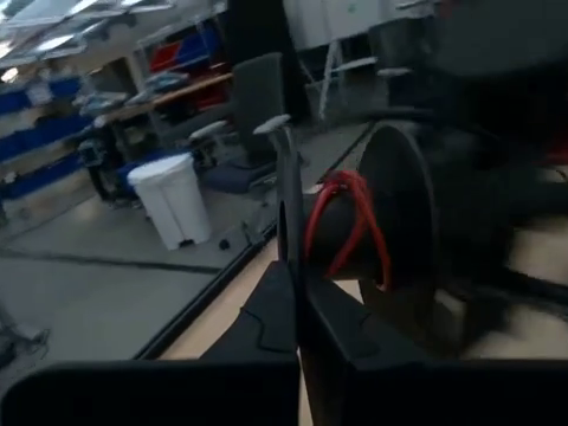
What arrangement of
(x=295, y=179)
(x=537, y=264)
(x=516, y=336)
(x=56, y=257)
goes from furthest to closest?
(x=56, y=257) → (x=537, y=264) → (x=516, y=336) → (x=295, y=179)

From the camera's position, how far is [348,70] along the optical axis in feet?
16.238

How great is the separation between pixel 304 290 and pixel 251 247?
0.614 m

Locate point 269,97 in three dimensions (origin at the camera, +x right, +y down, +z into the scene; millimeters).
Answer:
(-87, -649, 2156)

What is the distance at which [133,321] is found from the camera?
2030 mm

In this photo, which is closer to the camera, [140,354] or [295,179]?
[295,179]

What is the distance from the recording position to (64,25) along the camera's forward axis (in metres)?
4.917

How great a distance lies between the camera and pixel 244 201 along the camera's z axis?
10.435 feet

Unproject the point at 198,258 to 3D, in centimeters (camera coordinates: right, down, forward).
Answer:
(-56.8, 30.0, 249.7)

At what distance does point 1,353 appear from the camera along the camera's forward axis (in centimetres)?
206.0

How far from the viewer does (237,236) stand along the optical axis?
2624 millimetres

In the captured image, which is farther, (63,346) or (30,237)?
(30,237)

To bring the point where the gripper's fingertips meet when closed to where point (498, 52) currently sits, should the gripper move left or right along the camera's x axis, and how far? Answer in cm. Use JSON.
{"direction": "right", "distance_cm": 9.0}

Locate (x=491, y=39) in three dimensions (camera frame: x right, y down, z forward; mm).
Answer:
(93, -78, 176)

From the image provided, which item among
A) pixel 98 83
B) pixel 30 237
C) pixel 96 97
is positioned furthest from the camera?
pixel 98 83

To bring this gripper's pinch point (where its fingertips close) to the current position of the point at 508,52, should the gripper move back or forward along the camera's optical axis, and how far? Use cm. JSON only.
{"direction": "forward", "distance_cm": 6.2}

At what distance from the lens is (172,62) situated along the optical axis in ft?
15.882

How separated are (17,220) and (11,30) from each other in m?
2.375

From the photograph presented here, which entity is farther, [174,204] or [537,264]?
[174,204]

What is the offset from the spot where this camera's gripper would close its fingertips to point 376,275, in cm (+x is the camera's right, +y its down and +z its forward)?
(2.8, 0.2, 2.6)

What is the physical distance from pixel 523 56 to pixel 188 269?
2375 millimetres

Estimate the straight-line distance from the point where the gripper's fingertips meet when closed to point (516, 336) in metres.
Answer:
0.383

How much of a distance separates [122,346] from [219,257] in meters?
0.795

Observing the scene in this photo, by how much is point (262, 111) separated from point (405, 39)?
4.889 ft

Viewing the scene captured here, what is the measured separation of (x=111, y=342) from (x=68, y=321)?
52.8 centimetres

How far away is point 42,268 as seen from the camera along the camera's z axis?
3132 millimetres

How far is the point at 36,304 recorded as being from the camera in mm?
2541
